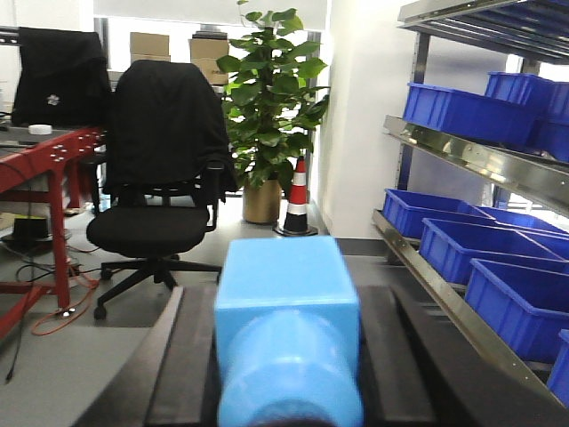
Question: Which has more distance from the camera: point (516, 112) or point (476, 300)?
Answer: point (516, 112)

Question: Pick the farther one: point (413, 240) or the light blue block located at (282, 281).
Answer: point (413, 240)

Question: How far away from the viewer does point (519, 311) sit? In centimeters, please.
Answer: 135

Question: Depth reading at point (177, 122)? In centimeters, please.
Answer: 223

Question: From this vantage point, how far off is point (285, 102)? In centimeters, please.
Answer: 293

Question: How far apart, point to point, are point (476, 300) and the light blue block located at (282, 281)? In centimeters, please.
Answer: 165

Question: Tell me the distance from the camera to point (328, 165). In centimeters, please.
Answer: 287

